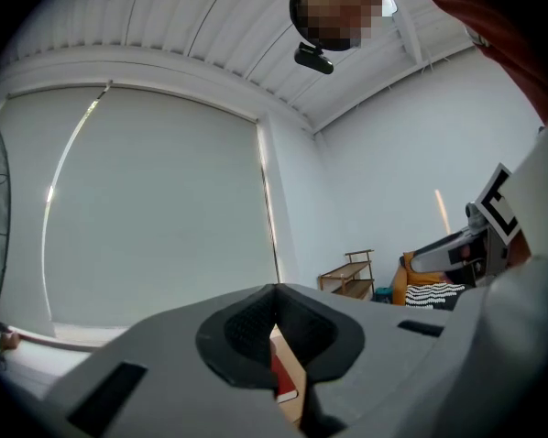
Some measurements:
Operator: How much distance separates the camera from the surface at 170,113?
Options: 1.71 meters | 0.86 meters
Robot: 0.86 meters
Operator: Given the surface at 287,90 and the surface at 200,113, return the one closer to the camera.
Options: the surface at 200,113 | the surface at 287,90
Robot: the surface at 200,113
Operator: In terms of distance from the camera, by what margin does the surface at 359,157 exceed the surface at 275,141?
Options: 0.16 meters | 0.06 meters | 0.27 meters | 0.10 meters
Robot: 0.27 meters
Operator: Compute the depth of the surface at 245,101 in camera coordinates.
Options: 13.11 meters | 2.79 meters | 1.29 meters | 6.05 meters
Robot: 1.29 meters
Operator: Estimate how far from the lens the surface at 172,111 is.
Options: 0.44 meters | 0.62 meters | 0.31 meters | 0.87 meters
Robot: 0.87 meters
Operator: How long would a straight line from the surface at 287,90 to the surface at 245,101 be?
Options: 1.20 meters | 2.22 meters | 0.64 meters
Robot: 0.64 meters
